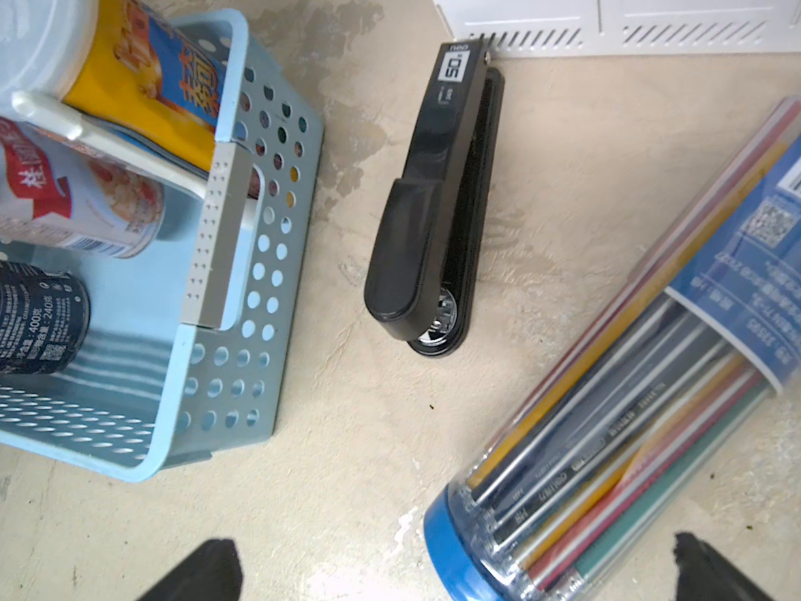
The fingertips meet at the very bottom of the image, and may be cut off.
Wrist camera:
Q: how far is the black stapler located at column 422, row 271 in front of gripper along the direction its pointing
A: The fingertips would draw level with the black stapler located at column 422, row 271 after a forward move of 12.0 cm.
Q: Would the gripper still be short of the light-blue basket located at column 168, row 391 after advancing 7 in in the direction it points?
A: nope
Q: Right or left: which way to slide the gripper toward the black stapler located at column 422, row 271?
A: Horizontally, the black stapler located at column 422, row 271 is offset from the gripper to the left.
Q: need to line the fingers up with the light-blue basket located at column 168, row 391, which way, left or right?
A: The light-blue basket located at column 168, row 391 is positioned to the gripper's left.
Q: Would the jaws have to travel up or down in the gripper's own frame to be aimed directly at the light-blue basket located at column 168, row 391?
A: In the gripper frame, the vertical direction toward the light-blue basket located at column 168, row 391 is down.
